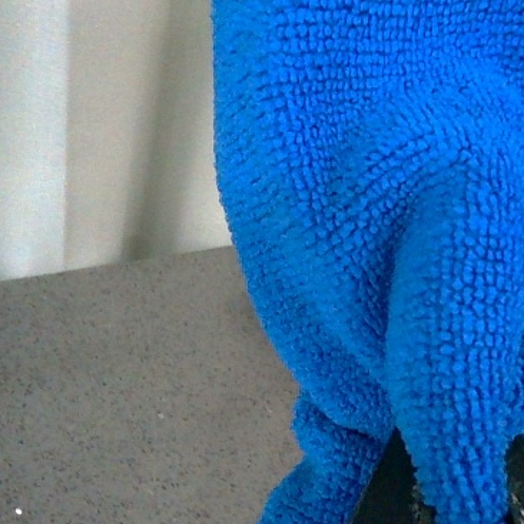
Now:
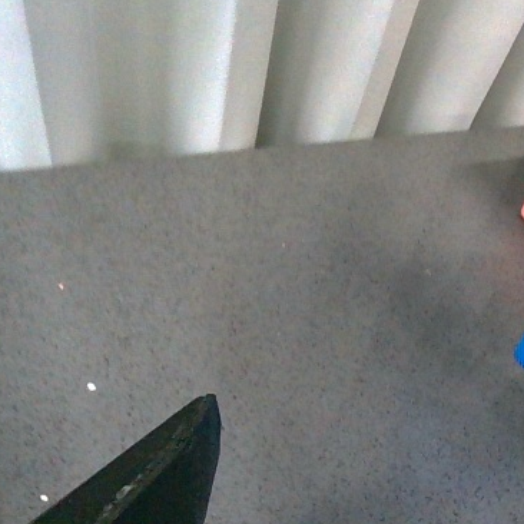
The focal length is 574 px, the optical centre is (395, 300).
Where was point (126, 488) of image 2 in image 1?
on the gripper
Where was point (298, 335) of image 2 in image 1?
out of view
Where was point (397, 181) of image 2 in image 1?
[122, 328]
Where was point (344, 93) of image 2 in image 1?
[21, 210]
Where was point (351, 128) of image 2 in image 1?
[54, 254]
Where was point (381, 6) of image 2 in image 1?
[37, 87]
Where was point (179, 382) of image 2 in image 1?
out of view
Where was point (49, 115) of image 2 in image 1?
out of view
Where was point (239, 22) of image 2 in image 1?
out of view
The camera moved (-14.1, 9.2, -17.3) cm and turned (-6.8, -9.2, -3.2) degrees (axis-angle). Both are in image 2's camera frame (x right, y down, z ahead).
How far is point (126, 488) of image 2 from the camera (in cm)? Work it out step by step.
In image 1: it moves with the camera, so can't triangulate
Depth ≈ 7.4 cm
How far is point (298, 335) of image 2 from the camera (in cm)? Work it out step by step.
In image 1: out of view, so can't triangulate
Depth ≈ 46.1 cm
